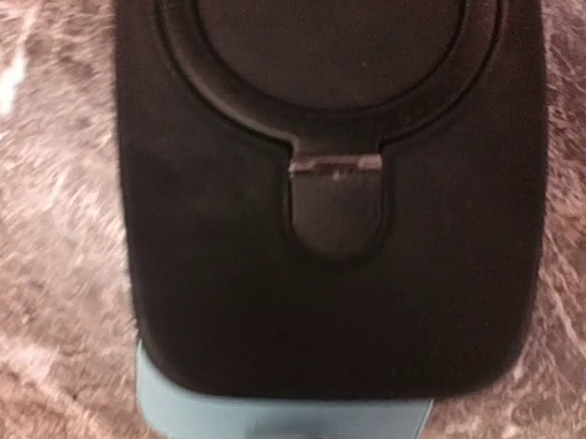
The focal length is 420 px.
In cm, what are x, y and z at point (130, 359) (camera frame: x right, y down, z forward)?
(-4.1, 3.5, 9.8)

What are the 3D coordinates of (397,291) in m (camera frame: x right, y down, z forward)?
(0.018, 0.012, 0.069)

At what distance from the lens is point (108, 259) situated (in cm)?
9.2

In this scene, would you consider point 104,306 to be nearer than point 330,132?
No

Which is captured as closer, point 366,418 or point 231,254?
point 231,254

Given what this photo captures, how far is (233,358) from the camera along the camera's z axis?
74 mm

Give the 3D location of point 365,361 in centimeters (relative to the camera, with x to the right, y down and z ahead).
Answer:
(1.3, 2.5, 7.2)

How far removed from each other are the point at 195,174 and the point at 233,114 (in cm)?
1.2

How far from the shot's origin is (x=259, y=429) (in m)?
0.094

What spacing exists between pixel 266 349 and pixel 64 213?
58mm

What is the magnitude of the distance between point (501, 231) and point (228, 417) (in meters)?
0.075

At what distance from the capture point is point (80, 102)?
0.277ft

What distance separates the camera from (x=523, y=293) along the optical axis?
0.067m

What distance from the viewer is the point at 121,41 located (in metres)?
0.065

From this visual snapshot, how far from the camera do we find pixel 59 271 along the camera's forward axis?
9.4 centimetres

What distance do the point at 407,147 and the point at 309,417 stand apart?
0.065 metres

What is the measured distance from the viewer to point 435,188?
66mm

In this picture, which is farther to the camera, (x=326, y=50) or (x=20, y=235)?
(x=20, y=235)

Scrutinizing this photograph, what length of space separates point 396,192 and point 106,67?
66 millimetres

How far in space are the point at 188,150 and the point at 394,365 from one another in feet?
0.169

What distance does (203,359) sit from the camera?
7.4cm
